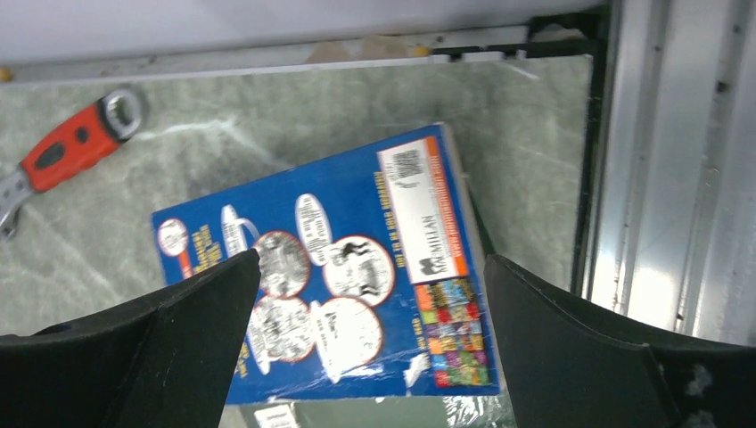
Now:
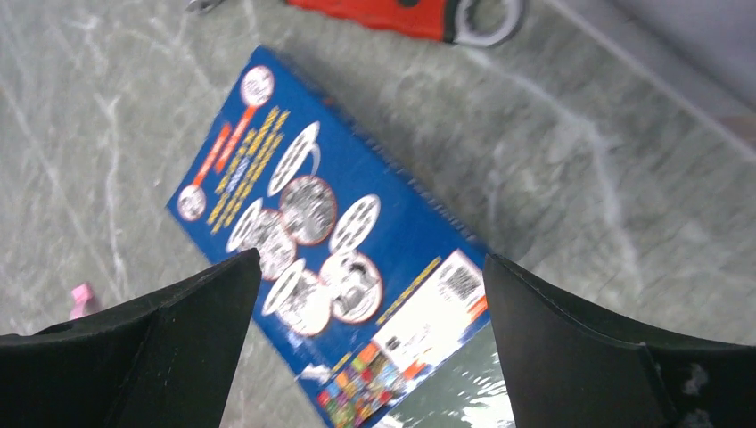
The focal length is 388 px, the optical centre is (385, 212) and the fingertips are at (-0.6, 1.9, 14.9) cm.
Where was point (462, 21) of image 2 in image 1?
[118, 124]
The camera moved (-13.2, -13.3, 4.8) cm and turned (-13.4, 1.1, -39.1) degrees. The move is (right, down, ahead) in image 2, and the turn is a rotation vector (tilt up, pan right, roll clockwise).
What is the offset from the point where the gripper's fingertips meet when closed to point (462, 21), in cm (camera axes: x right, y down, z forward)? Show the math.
Match in image 1: (118, 124)
Lens distortion: small
Without the rotation = (118, 124) rotated by (13.4, -1.1, 39.1) degrees = (235, -157)
Parallax in x = 235 - 462 = -227 px
Pixels from centre = 235 - 385 = -150 px
Depth = (focal length * move right - pixels from centre * move ahead) / parallax = (388 * (-13.2) - (-150) * 4.8) / (-227) = (-5121.6 - (-720)) / (-227) = -4401.6 / (-227) = 19.4 cm
Right of the camera = (x - centre x) * depth / focal length = (462 - 385) * 19.4 / 388 = 3.9 cm
Down from the camera = (y - centre y) * depth / focal length = (21 - 212) * 19.4 / 388 = -9.5 cm
Offset = (right, down, depth) - fingertips = (3.9, -9.5, 19.4) - (-0.6, 1.9, 14.9) = (4.5, -11.4, 4.5) cm
Would closing now pinch that exact spot? no
